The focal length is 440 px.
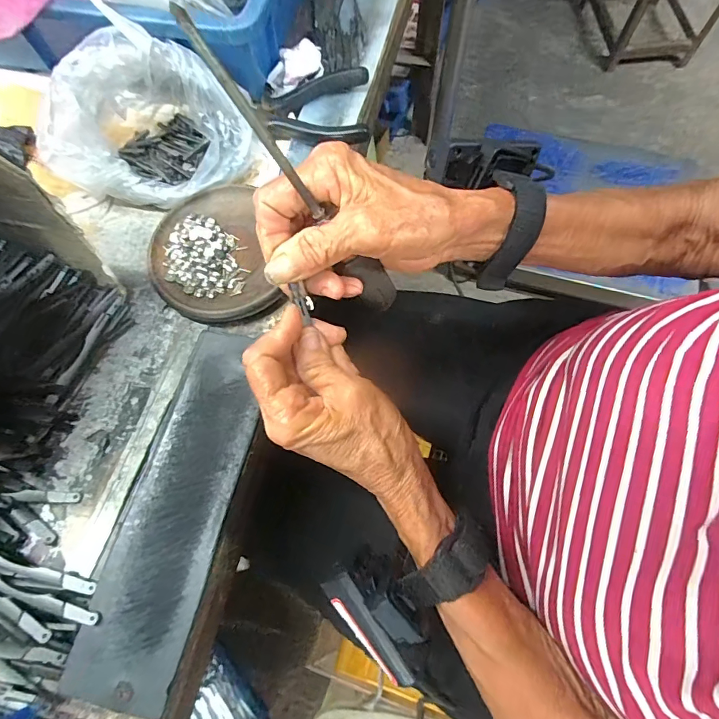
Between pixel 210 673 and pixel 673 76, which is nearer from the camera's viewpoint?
pixel 210 673

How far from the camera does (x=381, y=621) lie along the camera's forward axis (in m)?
0.23

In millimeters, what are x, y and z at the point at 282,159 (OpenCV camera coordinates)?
(-35, -92, 201)

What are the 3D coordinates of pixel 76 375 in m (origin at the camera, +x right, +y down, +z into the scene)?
(-0.195, 0.011, 0.303)

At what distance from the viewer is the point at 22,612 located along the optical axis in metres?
0.23

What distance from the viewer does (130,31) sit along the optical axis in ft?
1.02

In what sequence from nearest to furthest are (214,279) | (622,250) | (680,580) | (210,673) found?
(680,580) < (622,250) < (214,279) < (210,673)

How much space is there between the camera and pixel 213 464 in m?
0.27

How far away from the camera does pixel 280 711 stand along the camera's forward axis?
0.72 metres

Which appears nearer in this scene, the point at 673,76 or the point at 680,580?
the point at 680,580

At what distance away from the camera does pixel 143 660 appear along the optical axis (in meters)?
0.23

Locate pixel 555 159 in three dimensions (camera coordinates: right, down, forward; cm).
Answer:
(45.7, -46.8, 102.9)

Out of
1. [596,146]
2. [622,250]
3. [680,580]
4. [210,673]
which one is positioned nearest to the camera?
[680,580]

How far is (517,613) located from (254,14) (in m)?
0.44

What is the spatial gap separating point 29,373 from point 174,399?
96 millimetres

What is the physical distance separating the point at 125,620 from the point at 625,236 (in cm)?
37.5

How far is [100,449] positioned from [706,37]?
5.944 ft

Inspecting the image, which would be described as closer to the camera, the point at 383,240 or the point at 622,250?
the point at 383,240

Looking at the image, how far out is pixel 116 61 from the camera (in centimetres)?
31.7

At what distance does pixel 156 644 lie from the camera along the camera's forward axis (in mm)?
235

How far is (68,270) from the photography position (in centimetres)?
31.0

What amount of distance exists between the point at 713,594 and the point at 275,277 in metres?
0.24

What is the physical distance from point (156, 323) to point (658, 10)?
185.3 centimetres
